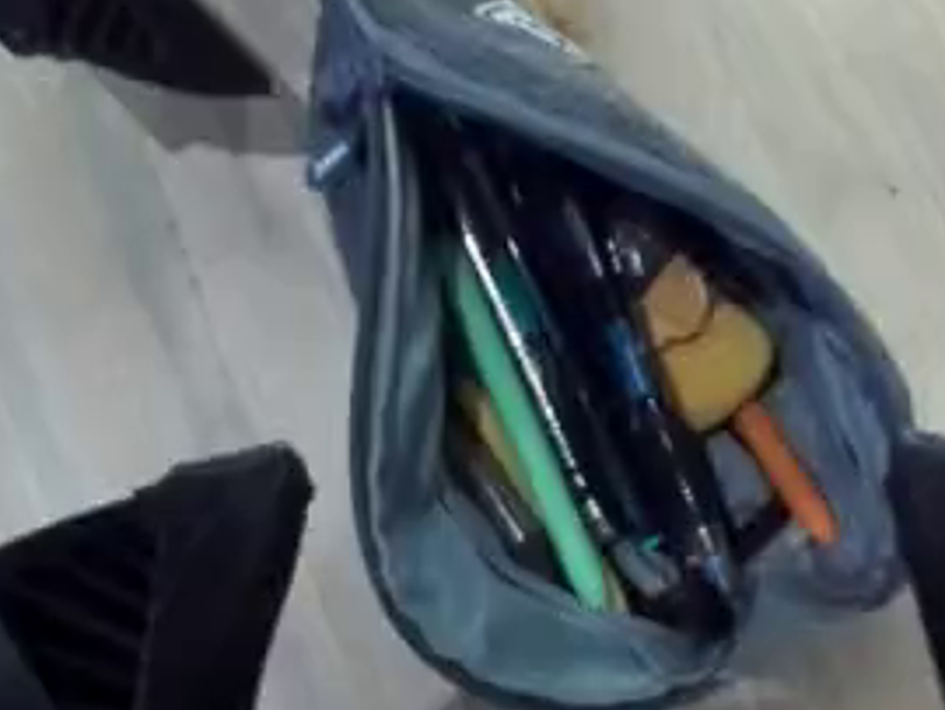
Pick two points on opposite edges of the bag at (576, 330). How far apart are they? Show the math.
Physical span: about 12.0 cm
Edge pixels: (355, 360), (844, 294)
Span in pixels = sqrt((844 - 355)^2 + (360 - 294)^2) = 493 px
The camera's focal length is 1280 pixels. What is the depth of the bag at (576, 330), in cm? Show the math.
Distance = focal length * physical span / span in pixels = 1280 * 12.0 / 493 = 31.2 cm
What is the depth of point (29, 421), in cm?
42.1
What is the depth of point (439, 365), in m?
0.335
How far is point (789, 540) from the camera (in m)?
0.371
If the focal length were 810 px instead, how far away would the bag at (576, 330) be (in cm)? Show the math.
Distance = focal length * physical span / span in pixels = 810 * 12.0 / 493 = 19.7 cm
